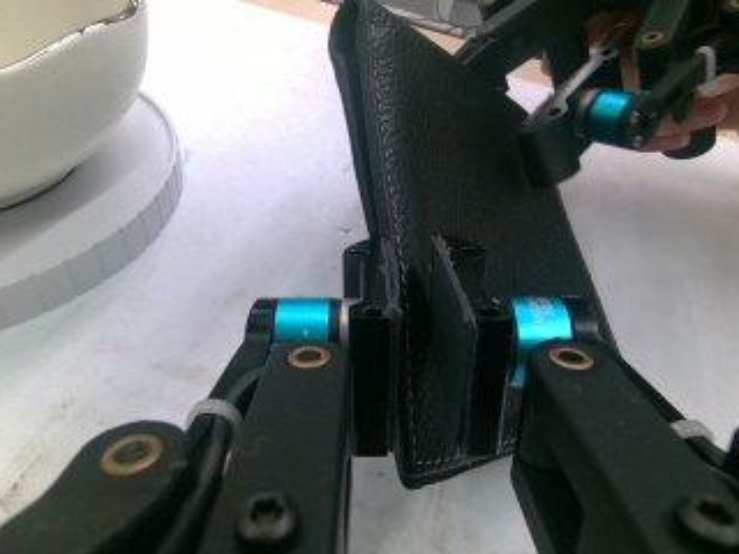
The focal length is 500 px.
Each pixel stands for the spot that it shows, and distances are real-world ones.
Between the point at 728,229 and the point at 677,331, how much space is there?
0.102 meters

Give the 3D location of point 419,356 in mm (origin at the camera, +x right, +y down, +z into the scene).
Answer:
(10, 15, 98)

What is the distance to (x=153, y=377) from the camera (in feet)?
0.465

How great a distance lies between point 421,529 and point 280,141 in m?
0.185

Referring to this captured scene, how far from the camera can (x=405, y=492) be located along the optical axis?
0.130 m

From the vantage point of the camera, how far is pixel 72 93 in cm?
13.4

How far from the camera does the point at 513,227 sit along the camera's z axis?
0.148 metres

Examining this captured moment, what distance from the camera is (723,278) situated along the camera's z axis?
8.90 inches

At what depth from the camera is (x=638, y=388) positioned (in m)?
0.064

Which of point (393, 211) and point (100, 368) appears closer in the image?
point (393, 211)

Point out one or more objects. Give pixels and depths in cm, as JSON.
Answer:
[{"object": "round white disc", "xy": [49, 243], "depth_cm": 15.5}, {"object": "wallet", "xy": [453, 174], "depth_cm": 12.8}]

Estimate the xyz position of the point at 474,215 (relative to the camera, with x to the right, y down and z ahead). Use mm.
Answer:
(28, -16, 133)

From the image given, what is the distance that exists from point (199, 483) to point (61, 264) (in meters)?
0.122

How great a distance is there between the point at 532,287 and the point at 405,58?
7.4cm

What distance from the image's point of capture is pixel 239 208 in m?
0.202

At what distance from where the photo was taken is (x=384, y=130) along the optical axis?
0.107 m

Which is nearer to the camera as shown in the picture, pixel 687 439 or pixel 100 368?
pixel 687 439

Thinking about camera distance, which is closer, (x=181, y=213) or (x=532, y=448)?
(x=532, y=448)
